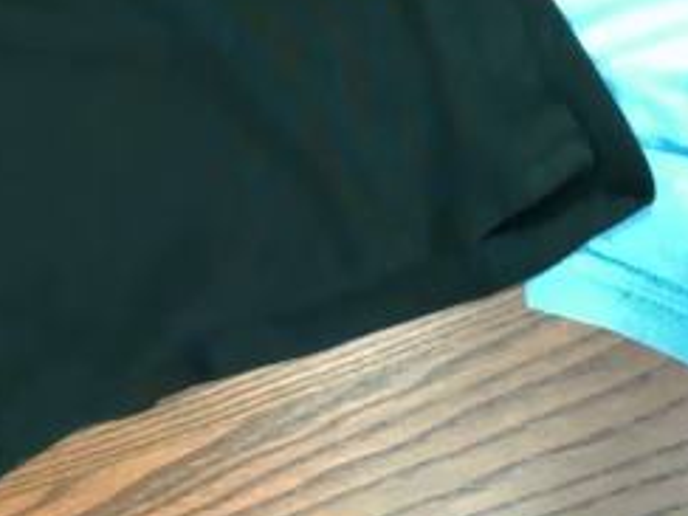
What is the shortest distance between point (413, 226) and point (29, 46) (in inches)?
6.01

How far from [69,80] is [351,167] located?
108 mm

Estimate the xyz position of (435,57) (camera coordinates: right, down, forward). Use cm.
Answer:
(2.7, -6.2, 29.1)

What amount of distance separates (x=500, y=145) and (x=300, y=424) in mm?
116

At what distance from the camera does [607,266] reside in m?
0.286

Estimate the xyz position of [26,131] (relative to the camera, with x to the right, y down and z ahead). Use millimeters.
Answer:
(-117, -47, 325)

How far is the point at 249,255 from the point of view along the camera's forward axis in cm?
31.3

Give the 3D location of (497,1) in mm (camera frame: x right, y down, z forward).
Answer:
(45, -77, 285)

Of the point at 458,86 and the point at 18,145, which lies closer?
the point at 458,86

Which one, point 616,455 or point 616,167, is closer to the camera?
point 616,167

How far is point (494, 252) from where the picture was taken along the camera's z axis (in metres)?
0.285

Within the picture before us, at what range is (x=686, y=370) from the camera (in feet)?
0.966

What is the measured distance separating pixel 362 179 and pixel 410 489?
0.106 m

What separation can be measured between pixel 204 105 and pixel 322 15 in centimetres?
5.0

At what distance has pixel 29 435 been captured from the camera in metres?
0.340

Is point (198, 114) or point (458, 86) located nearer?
point (458, 86)

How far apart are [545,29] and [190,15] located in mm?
115

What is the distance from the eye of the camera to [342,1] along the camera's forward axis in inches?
11.65

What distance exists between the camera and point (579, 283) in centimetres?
28.9

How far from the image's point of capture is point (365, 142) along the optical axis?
30.0 centimetres

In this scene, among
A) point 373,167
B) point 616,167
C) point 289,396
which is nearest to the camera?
point 616,167

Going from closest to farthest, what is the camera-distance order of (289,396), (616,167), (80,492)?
(616,167) → (289,396) → (80,492)

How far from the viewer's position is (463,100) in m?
0.289
